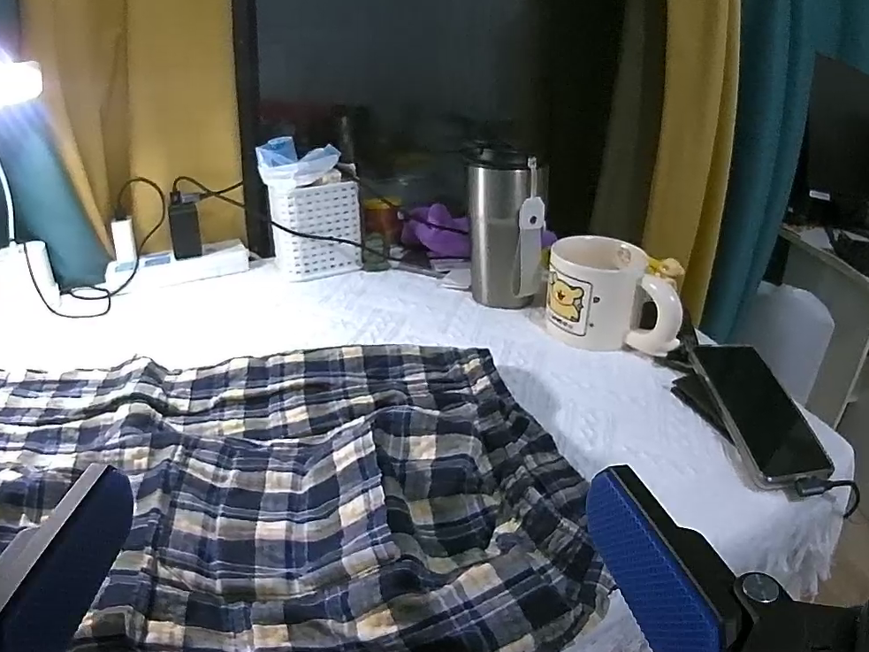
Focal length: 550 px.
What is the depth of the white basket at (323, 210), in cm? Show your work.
Physical size ≈ 11.0 cm
Edge pixels: (312, 186), (321, 276)
Size in pixels = √((321 − 312)² + (276 − 186)²) = 90 px
Distance = focal length × physical size / size in pixels = 550 × 11.0 / 90 = 67.2 cm
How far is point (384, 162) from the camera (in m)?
0.767
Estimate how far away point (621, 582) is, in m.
0.088
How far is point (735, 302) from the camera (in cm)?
78.9
